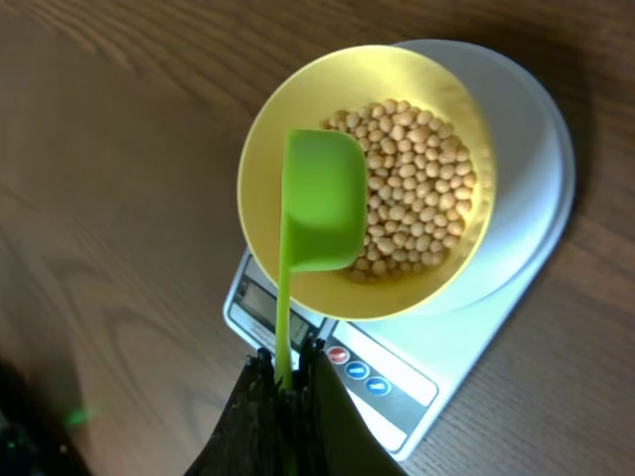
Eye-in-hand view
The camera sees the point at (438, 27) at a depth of 25.3 cm.
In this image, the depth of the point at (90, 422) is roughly 40.2 cm.
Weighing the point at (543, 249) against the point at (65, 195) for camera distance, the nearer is the point at (543, 249).
